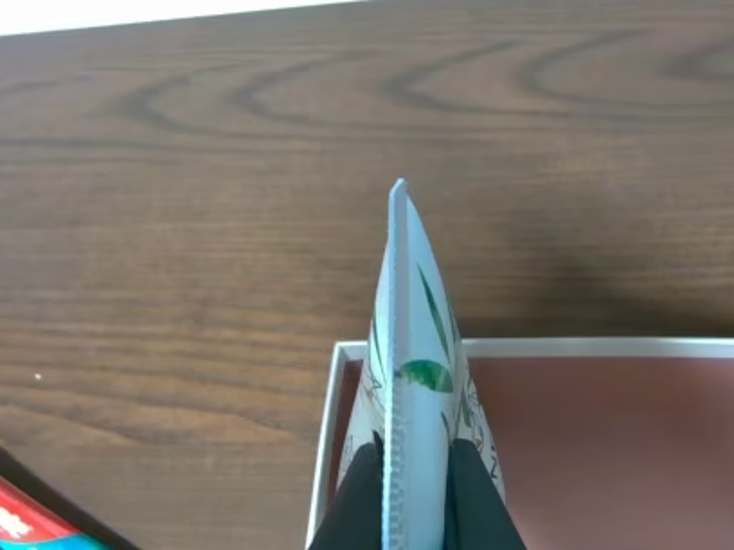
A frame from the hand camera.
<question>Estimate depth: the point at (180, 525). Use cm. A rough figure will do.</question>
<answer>About 29 centimeters</answer>
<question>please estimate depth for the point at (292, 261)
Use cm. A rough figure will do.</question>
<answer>About 35 centimeters</answer>
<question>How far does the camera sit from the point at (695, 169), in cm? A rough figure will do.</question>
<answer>About 33 centimeters</answer>
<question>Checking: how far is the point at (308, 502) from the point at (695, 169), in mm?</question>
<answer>About 288 millimeters</answer>
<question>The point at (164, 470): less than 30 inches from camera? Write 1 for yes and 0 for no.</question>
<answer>1</answer>
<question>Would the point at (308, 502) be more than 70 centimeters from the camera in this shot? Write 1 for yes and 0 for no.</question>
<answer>0</answer>
